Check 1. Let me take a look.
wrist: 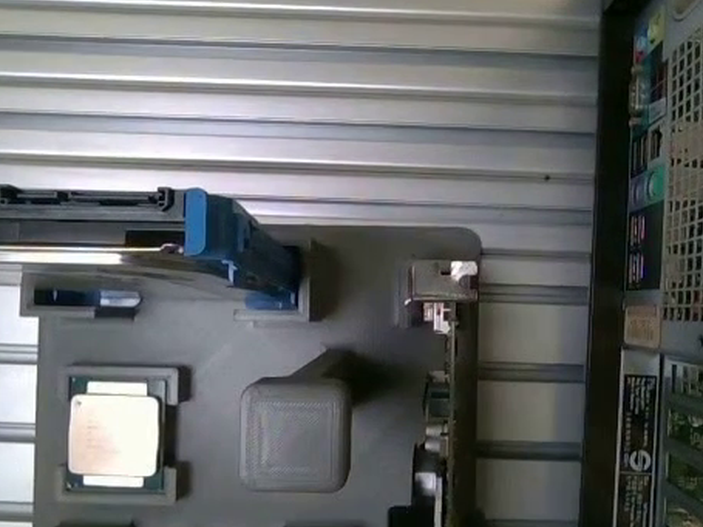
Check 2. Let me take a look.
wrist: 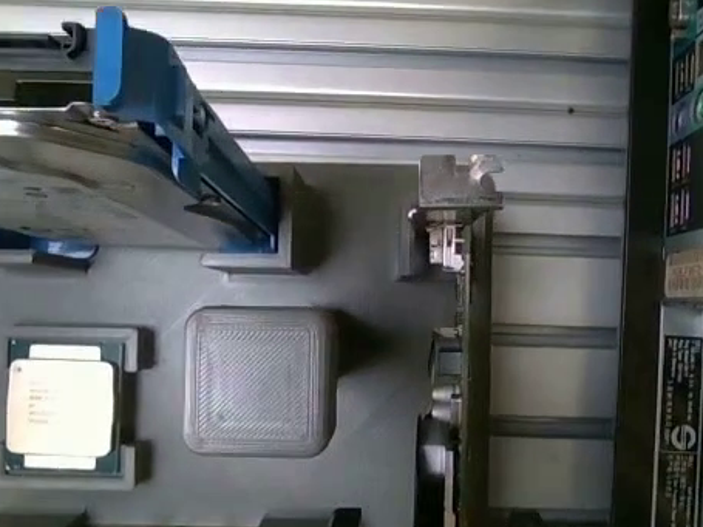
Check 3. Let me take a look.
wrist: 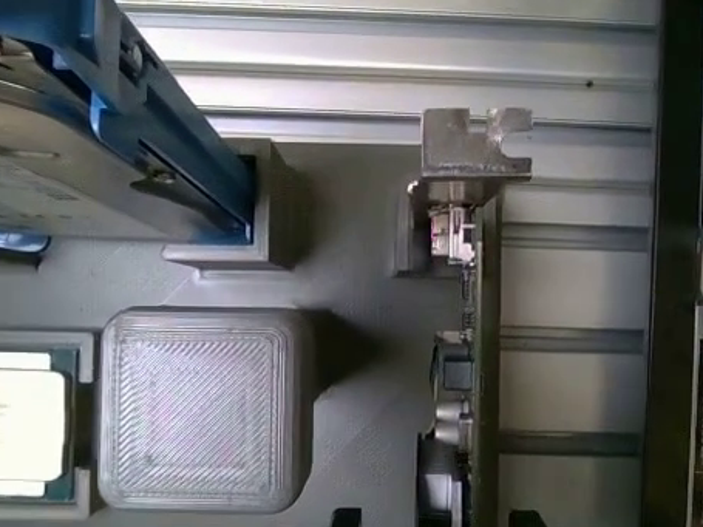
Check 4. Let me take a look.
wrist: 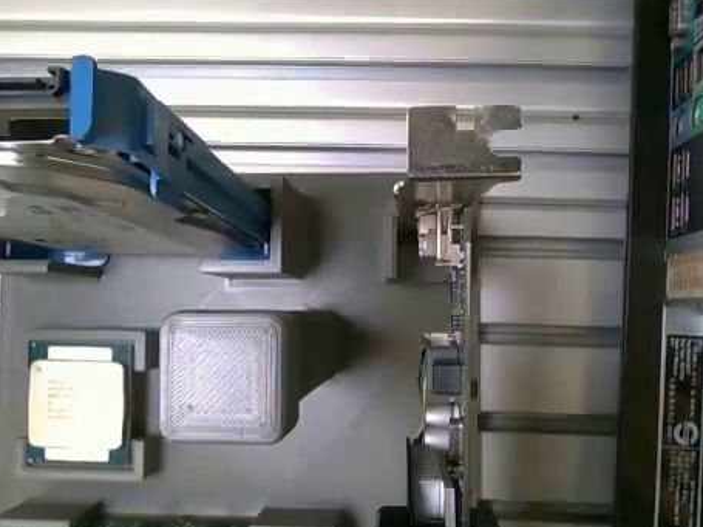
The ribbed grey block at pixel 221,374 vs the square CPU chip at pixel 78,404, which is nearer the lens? The ribbed grey block is nearer.
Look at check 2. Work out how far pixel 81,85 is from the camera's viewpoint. Looks like 11.0 centimetres.
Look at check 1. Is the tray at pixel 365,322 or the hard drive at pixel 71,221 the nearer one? The hard drive is nearer.
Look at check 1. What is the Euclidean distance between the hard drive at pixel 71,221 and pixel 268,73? approx 18.6 centimetres
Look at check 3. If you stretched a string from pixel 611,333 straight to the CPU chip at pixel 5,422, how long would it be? About 21.5 centimetres.
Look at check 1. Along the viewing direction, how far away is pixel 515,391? 29.4 centimetres or so.
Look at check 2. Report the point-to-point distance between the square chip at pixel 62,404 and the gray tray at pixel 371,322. That's roughly 12.5 centimetres.
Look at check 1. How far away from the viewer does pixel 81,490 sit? The camera is 28.7 centimetres from pixel 81,490.
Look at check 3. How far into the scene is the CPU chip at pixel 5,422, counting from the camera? Roughly 20.8 centimetres from the viewpoint.
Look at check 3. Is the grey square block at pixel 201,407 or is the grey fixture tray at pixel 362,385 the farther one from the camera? The grey fixture tray is further.
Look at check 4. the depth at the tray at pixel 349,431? Its depth is about 25.6 centimetres.
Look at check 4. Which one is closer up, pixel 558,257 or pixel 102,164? The nearer one is pixel 102,164.
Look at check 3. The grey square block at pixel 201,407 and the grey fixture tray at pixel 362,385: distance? The distance is about 14.2 centimetres.
